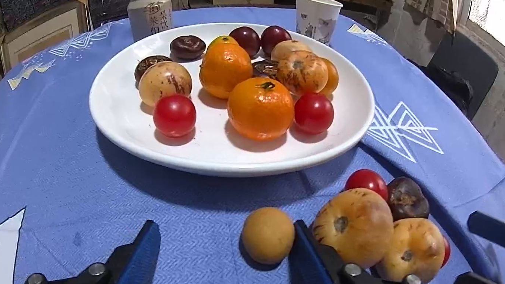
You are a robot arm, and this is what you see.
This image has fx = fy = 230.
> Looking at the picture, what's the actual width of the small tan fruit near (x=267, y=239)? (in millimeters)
roughly 26 millimeters
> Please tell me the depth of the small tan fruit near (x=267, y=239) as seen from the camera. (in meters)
The small tan fruit near (x=267, y=239) sits about 0.101 meters away.
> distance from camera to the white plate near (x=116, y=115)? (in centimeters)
16.0 centimeters or so.
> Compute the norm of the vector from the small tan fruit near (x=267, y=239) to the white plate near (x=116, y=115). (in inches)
About 5.5 inches.
